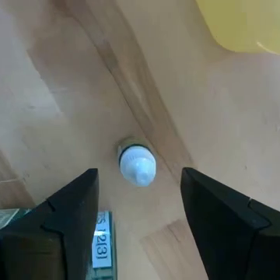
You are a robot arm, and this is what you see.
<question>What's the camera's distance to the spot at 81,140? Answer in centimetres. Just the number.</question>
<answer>15.1</answer>
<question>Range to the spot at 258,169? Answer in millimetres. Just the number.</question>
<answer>169</answer>
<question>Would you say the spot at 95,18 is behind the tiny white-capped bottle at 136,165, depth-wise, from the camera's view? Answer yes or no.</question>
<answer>Yes.</answer>
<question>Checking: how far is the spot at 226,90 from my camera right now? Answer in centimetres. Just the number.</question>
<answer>15.7</answer>
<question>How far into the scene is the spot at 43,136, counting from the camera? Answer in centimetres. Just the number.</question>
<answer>14.7</answer>
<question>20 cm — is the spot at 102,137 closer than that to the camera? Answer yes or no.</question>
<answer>Yes.</answer>
